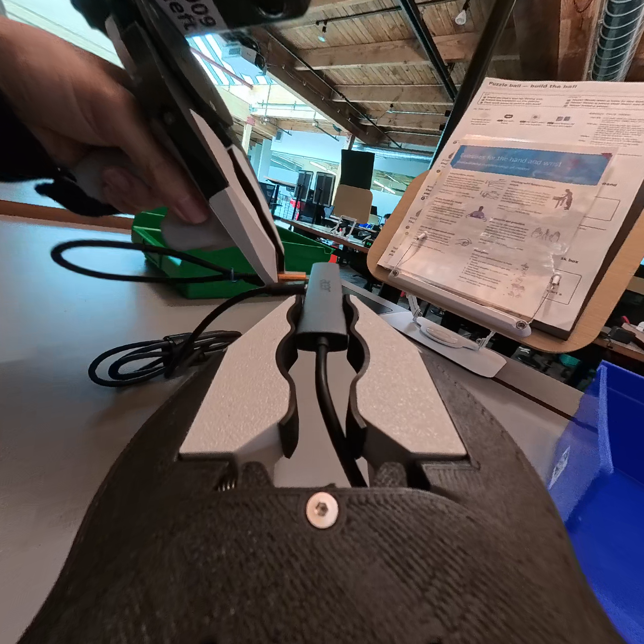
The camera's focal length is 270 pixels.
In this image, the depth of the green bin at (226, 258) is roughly 0.394 m.
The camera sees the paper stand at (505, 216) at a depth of 0.422 m.
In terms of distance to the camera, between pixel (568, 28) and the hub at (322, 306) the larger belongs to pixel (568, 28).
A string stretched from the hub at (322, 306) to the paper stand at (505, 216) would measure 0.440 m.
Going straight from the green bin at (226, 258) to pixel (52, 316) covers 0.200 m.
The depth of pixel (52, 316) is 0.265 m.
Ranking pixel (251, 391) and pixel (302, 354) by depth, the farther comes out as pixel (302, 354).
